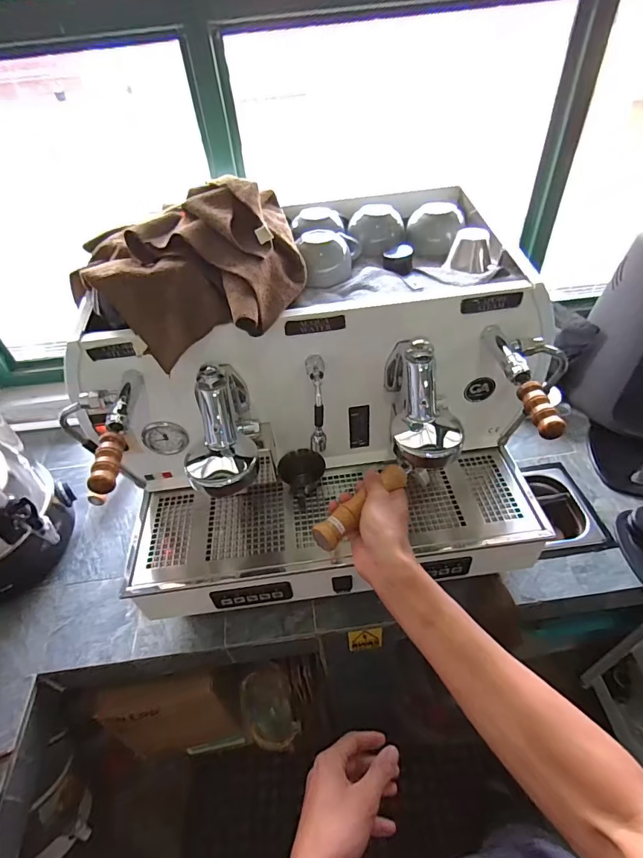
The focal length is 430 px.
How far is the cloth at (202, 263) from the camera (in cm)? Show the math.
Edges: (73, 300), (277, 198)
Real size: about 29.8 cm
Size in pixels = sqrt((277 - 73)^2 + (300 - 198)^2) = 228 px
Depth = focal length * real size / size in pixels = 430 * 29.8 / 228 = 56.2 cm
